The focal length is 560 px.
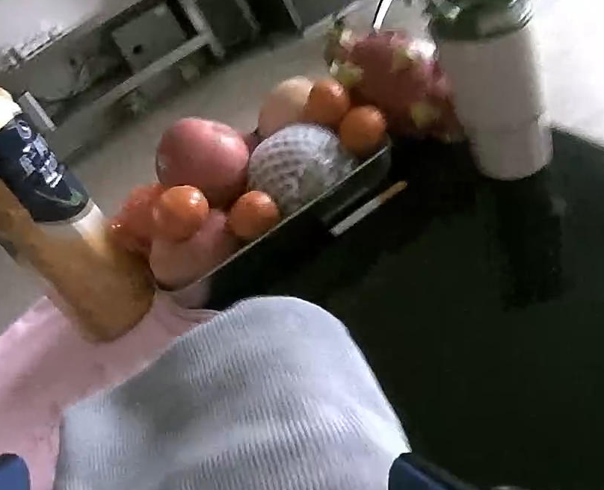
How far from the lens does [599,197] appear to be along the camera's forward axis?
369 mm

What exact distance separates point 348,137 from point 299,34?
174.5 cm

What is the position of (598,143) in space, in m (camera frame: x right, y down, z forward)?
(0.246, -0.090, 0.409)

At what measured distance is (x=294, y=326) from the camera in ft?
0.936

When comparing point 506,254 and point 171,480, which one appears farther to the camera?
point 506,254

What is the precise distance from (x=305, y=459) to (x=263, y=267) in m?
0.229

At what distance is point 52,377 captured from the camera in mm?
446

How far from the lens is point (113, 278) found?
1.468 ft

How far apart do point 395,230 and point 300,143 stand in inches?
3.88

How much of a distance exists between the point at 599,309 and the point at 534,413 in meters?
0.082

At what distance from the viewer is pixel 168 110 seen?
76.62 inches

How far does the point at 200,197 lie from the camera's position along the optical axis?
1.366 feet

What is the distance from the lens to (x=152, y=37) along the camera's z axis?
209.9cm

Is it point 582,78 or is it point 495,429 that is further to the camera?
point 582,78

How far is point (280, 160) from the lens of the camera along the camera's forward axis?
430mm

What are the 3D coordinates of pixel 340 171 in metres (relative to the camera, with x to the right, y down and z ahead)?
(0.031, -0.059, 0.441)

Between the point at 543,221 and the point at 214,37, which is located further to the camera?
the point at 214,37

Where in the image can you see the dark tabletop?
(538, 349)
